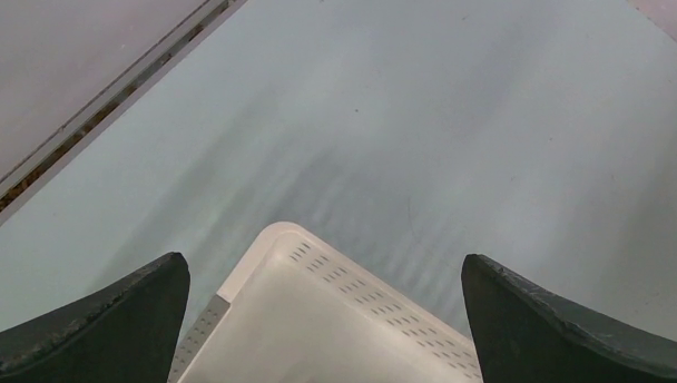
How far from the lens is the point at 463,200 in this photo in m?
0.44

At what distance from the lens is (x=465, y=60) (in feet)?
1.58

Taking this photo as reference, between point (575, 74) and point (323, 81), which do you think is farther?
point (575, 74)

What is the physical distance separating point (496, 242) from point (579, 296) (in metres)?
0.09

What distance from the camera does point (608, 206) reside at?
475mm

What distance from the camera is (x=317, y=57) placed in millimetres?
445

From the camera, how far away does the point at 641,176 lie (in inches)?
19.48

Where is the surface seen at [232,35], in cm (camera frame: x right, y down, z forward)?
(-9.6, -14.0, 43.1)

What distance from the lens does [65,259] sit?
1.139ft

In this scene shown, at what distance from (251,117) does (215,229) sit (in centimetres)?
10.3

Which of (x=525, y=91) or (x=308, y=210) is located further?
(x=525, y=91)

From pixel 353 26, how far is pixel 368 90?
0.07 metres

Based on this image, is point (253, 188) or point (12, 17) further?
point (253, 188)

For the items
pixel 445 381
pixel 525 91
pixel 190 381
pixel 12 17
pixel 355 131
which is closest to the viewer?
pixel 12 17

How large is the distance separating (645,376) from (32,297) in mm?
380

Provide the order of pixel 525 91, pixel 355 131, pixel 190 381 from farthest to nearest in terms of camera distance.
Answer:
pixel 525 91 → pixel 355 131 → pixel 190 381

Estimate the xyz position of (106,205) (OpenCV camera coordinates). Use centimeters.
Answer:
(-18.0, 1.1, 36.5)

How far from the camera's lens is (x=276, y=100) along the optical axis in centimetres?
42.3

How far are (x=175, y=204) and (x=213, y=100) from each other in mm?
96

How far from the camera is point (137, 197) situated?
0.37m

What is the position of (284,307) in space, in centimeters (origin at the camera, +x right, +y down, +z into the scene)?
(-4.3, 9.2, 37.4)

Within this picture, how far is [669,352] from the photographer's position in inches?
2.90

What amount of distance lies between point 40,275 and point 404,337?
28.0 cm
